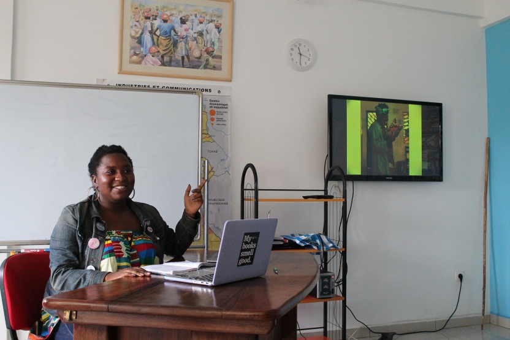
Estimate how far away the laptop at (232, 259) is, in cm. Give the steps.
Endpoints: (164, 276), (266, 271)
True size ≈ 29.2 cm
Size in the image = √((266 - 164)² + (276 - 271)²) = 102 px
Focal length ≈ 450 px
Depth = focal length × true size / size in the image = 450 × 29.2 / 102 = 128.8 cm
